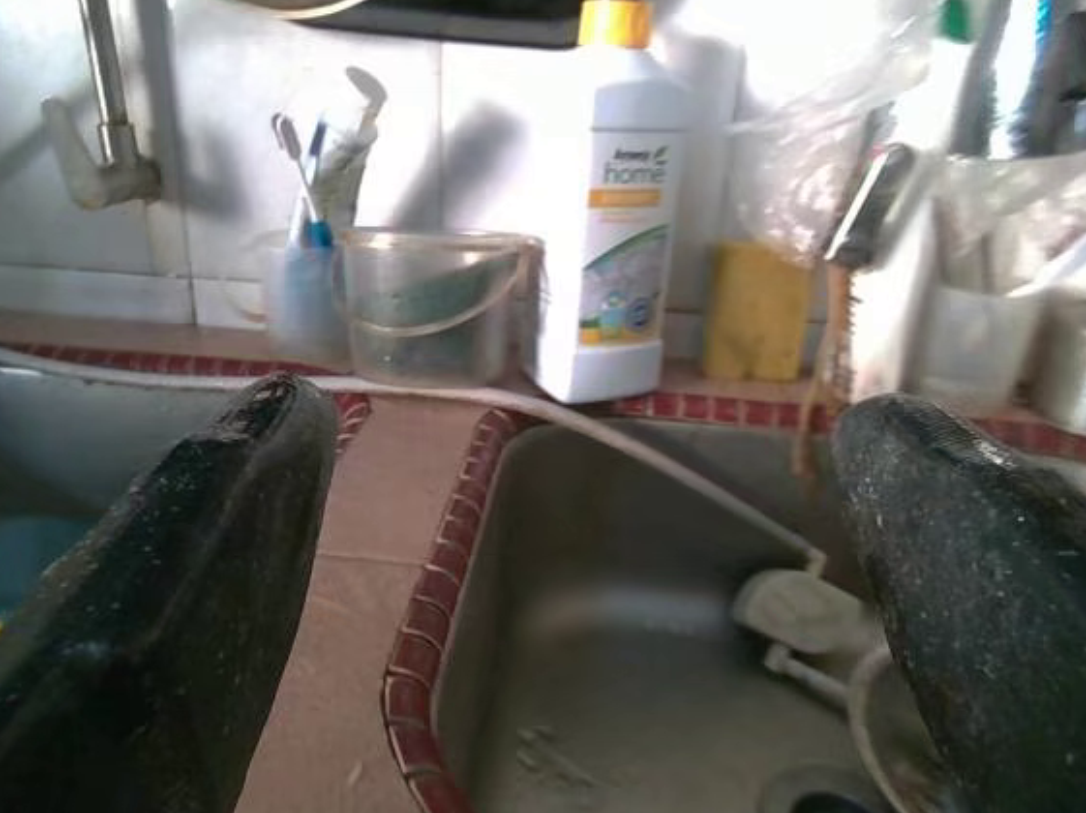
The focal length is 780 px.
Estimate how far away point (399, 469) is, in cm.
39.6
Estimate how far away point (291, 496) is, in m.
0.082
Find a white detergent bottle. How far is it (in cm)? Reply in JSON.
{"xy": [618, 248], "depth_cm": 44.6}
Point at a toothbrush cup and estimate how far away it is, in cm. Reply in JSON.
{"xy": [304, 270], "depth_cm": 50.2}
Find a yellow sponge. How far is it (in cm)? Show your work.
Pixel: (752, 308)
Edges: (710, 306), (807, 321)
Apparent size = √((807 − 710)² + (321 − 306)²) = 98 px
Real size ≈ 6.4 cm
Depth = focal length × real size / apparent size = 780 × 6.4 / 98 = 50.9 cm
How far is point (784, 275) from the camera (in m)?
0.498
